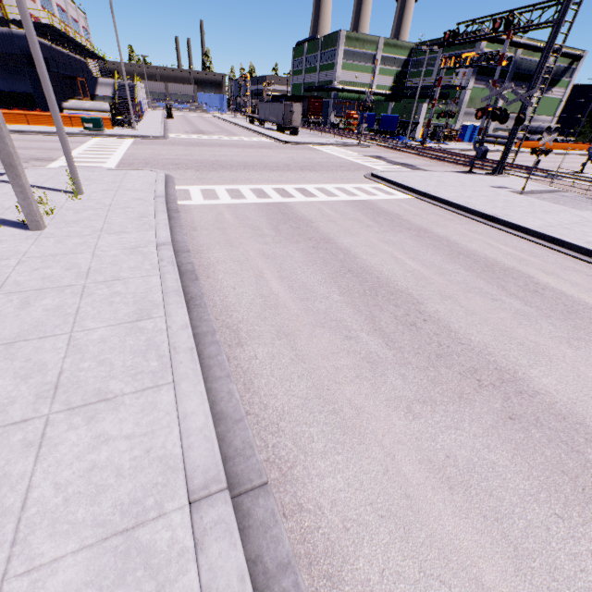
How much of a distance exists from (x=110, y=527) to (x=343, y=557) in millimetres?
1939

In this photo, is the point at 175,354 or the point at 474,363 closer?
the point at 175,354

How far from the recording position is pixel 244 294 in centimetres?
590

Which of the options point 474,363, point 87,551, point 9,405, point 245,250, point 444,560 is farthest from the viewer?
point 245,250

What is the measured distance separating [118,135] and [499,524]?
3230 cm

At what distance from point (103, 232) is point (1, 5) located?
117 ft

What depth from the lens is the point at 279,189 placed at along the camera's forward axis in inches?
538

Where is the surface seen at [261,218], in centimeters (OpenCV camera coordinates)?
(-116, -258, 990)

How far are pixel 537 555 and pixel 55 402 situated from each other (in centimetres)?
500

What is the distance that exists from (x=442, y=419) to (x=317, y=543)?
6.97ft

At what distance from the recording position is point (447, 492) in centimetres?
303

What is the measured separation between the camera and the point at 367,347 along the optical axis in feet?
15.8

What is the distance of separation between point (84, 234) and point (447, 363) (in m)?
8.31

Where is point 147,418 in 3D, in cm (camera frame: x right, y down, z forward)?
(-161, 133, 320)

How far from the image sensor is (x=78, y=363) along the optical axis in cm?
378

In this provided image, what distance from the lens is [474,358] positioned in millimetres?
4777

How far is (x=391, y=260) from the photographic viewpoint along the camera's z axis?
7.79m

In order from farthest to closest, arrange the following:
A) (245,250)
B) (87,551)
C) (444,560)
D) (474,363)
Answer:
1. (245,250)
2. (474,363)
3. (444,560)
4. (87,551)

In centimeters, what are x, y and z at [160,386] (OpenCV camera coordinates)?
(-163, 109, 357)

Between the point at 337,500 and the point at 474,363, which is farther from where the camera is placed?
the point at 474,363

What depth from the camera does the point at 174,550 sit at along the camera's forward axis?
2281 mm

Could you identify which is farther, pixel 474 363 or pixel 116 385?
pixel 474 363

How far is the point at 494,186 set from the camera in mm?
16625
